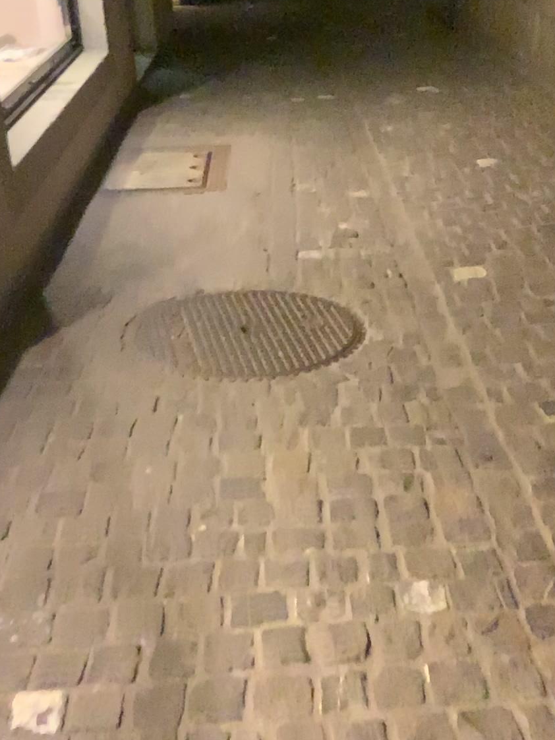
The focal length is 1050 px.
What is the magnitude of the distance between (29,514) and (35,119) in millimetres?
2401

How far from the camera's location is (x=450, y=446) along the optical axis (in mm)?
2570

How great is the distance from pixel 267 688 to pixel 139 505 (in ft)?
2.21

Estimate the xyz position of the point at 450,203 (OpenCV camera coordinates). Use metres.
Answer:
(0.72, -0.70, 4.34)

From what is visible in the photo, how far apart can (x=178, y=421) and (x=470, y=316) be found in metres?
1.05

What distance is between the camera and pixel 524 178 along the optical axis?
15.0 feet

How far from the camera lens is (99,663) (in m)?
1.95

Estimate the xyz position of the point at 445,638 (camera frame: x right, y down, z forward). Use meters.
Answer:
(0.31, 0.50, 1.95)

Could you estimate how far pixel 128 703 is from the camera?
6.09 feet

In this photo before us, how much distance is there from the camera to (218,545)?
2266 mm

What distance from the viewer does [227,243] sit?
403 cm

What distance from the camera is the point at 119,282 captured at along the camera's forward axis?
3.68 m

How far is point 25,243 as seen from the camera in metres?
3.70

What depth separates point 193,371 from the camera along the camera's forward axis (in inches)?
118

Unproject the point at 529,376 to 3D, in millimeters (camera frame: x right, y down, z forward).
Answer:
(696, 18, 2858)
